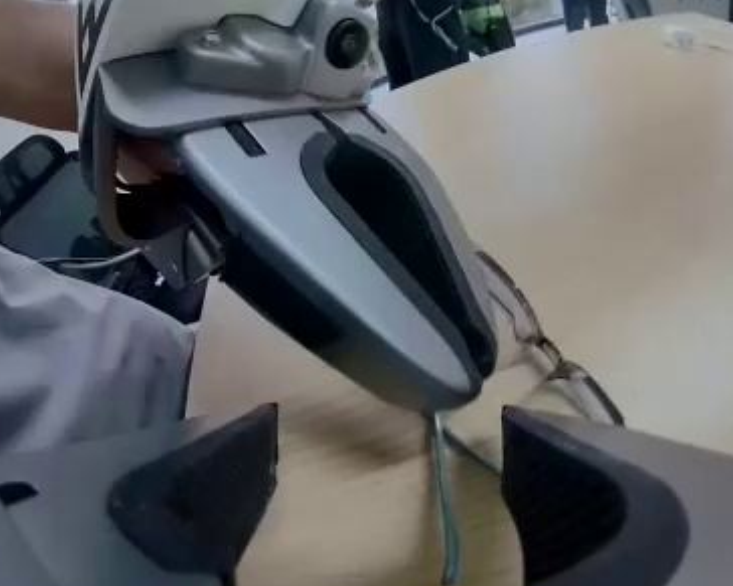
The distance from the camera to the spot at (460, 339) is 0.11 m.
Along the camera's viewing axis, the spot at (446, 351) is 0.11 m out.
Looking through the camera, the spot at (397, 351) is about 0.10 m away.
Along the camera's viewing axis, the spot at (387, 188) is 0.13 m out.
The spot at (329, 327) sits 0.10 m from the camera.
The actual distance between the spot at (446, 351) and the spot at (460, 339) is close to 0.01 m.
